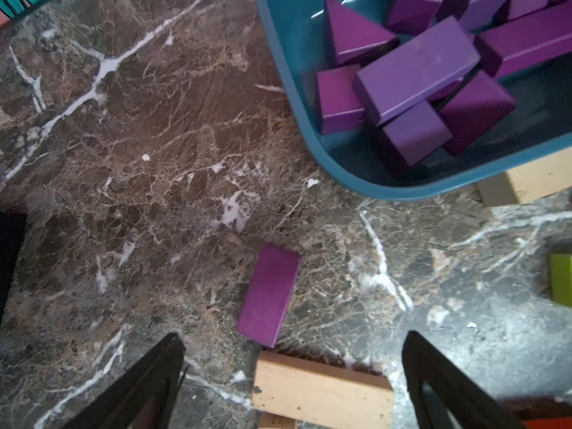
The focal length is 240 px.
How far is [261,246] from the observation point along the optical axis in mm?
182

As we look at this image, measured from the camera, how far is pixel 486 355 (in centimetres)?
15.8

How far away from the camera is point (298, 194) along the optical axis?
0.593 feet

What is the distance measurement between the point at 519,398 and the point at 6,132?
0.44m

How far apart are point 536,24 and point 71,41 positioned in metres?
0.36

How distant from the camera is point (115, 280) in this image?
19.4 centimetres

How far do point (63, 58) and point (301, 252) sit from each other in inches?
10.34

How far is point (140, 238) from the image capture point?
0.19 metres

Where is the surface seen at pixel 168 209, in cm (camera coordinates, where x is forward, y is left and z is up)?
(19.3, 9.3, 0.4)

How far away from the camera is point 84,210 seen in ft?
0.66

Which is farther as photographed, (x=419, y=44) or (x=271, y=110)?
(x=271, y=110)

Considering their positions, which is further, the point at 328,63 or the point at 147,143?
the point at 147,143

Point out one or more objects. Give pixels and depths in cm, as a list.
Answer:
- tan block [321,390]: 15.6 cm

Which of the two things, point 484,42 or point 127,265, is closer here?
point 484,42

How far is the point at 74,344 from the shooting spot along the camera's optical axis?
195mm

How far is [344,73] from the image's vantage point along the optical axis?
0.15m

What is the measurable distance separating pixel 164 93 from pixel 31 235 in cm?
15.7

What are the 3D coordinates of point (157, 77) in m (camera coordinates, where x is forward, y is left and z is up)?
(0.201, 0.107, 0.108)
